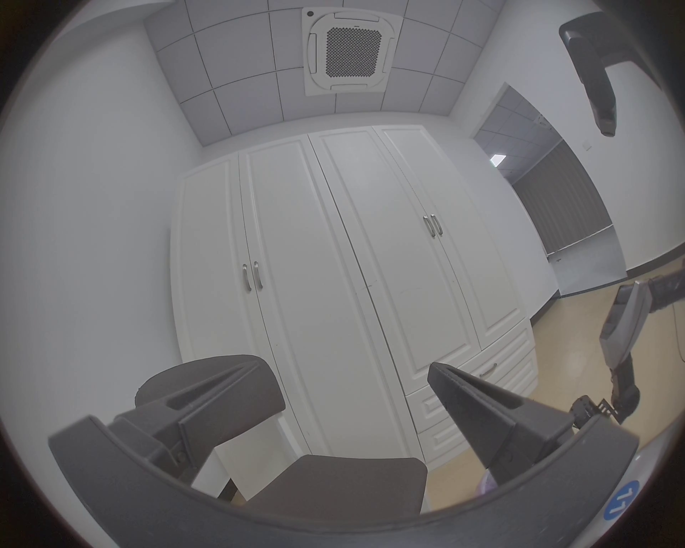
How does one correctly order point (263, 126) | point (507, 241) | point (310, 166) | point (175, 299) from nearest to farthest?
point (175, 299)
point (310, 166)
point (507, 241)
point (263, 126)

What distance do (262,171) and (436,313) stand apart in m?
1.012

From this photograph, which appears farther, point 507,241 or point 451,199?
point 507,241

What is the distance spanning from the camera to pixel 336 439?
533mm

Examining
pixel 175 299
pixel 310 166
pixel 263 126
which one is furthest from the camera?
pixel 263 126

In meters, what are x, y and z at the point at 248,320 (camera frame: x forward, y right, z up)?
(0.617, -0.342, -0.167)

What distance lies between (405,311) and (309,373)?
41.6cm

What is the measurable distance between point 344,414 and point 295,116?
101.00 inches

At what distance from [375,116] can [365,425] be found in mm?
2792

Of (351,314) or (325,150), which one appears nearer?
(351,314)

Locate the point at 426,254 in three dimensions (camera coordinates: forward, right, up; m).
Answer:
(0.742, 0.356, 0.084)

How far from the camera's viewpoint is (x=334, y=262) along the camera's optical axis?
2.292 feet

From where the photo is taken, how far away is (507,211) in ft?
5.262

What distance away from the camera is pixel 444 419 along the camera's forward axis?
0.570 metres

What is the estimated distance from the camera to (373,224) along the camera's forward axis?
0.755 meters

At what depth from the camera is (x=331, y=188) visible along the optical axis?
2.575 ft

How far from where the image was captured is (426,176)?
0.862 meters

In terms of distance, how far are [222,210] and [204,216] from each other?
9.9 centimetres

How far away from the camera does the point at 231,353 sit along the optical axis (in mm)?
580

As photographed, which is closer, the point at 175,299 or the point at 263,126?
the point at 175,299

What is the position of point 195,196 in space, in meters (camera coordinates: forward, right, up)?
(0.731, -0.734, 0.394)

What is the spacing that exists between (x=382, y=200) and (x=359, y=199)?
0.350 feet

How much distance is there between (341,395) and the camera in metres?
0.580
